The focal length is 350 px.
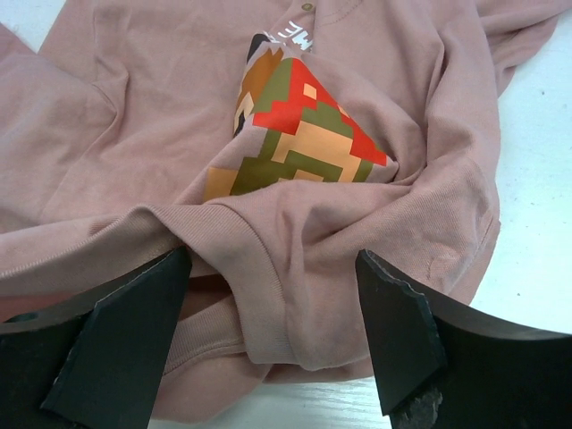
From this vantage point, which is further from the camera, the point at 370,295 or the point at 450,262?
the point at 450,262

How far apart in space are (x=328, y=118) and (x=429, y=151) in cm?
5.9

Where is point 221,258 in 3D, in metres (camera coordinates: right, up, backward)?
(-0.025, -0.015, -0.133)

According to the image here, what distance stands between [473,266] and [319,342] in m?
0.09

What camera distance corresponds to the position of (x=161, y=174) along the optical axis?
21.9 centimetres

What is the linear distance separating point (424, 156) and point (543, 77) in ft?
0.46

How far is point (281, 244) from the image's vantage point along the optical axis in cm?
14.2

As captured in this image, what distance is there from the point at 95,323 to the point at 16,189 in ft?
0.54

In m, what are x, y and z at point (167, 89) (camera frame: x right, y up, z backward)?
(-0.079, 0.087, -0.232)

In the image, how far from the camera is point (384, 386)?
0.11 metres

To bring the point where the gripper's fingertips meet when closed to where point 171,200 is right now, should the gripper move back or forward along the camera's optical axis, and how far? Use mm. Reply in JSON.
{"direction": "forward", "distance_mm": 65}

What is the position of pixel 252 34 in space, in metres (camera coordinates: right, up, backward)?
(-0.024, 0.129, -0.242)

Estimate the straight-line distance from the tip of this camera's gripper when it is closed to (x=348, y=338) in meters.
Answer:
0.05

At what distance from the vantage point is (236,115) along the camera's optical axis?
0.681 ft

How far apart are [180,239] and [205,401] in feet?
0.26

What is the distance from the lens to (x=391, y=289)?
10.3 centimetres

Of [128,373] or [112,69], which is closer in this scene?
[128,373]

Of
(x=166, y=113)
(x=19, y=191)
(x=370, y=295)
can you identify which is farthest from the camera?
(x=166, y=113)

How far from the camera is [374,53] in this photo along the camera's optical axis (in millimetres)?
220

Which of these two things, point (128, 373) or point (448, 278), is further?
point (448, 278)

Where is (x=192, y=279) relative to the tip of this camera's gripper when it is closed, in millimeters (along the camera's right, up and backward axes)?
(-37, -11, -11)

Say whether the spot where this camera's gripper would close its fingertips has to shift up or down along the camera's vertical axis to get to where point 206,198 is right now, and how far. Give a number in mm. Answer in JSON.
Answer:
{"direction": "up", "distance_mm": 26}

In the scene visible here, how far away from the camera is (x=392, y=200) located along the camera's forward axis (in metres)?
0.16

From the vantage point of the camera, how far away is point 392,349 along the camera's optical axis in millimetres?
101

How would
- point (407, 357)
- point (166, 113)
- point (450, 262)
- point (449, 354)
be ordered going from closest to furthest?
point (449, 354) < point (407, 357) < point (450, 262) < point (166, 113)

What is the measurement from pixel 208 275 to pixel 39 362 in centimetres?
9.9

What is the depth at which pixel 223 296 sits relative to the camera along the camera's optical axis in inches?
6.30
